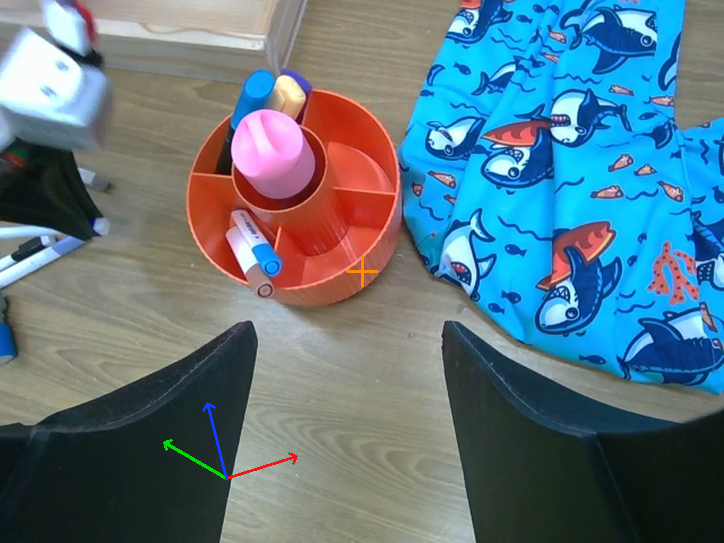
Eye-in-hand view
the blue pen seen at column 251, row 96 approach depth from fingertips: 0.164 m
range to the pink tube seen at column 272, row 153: 0.237 m
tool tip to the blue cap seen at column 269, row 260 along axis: 0.101 m
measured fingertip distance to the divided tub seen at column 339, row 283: 0.151 m
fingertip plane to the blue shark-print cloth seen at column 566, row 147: 0.202 m
